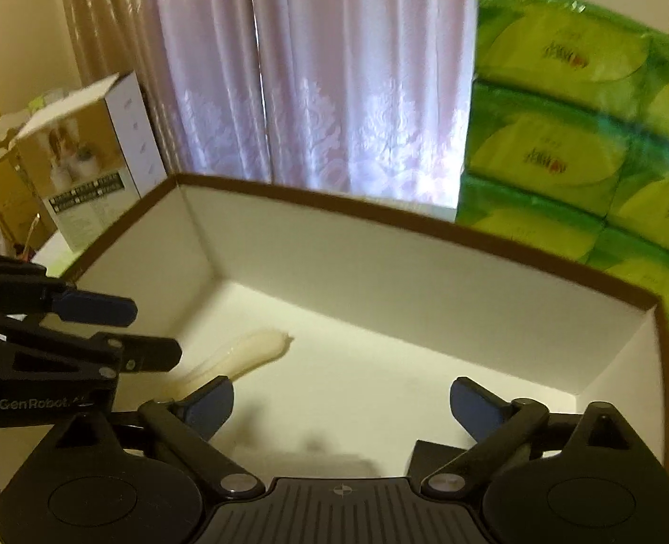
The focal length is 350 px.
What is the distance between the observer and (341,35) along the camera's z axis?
0.985 meters

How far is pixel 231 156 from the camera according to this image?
138.6cm

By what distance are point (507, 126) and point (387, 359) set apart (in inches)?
7.95

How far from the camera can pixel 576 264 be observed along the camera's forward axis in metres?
0.155

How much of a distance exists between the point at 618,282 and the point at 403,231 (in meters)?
0.127

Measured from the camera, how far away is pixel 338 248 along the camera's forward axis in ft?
0.742

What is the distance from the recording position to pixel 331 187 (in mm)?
1400

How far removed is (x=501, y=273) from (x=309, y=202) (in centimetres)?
11.9

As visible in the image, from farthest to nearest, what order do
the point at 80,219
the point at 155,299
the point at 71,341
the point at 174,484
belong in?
the point at 80,219 → the point at 155,299 → the point at 71,341 → the point at 174,484

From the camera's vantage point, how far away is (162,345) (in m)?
0.162

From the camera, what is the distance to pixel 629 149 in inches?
7.14

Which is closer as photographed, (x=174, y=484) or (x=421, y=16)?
(x=174, y=484)

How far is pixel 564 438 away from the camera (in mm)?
72

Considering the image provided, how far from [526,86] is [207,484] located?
11.19 inches

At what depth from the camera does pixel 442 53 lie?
90.9 centimetres

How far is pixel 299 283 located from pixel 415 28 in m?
1.009

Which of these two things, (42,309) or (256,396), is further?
(256,396)

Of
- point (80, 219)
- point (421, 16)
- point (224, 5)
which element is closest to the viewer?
point (80, 219)

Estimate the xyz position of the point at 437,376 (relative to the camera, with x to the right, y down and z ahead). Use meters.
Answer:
(0.075, 0.075, 0.242)

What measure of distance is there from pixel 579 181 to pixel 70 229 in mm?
547

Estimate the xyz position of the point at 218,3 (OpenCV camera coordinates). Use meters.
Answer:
(-0.403, -0.936, 0.915)

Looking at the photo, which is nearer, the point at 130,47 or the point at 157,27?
the point at 157,27

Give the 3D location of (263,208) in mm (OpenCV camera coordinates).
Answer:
(-47, -42, 232)
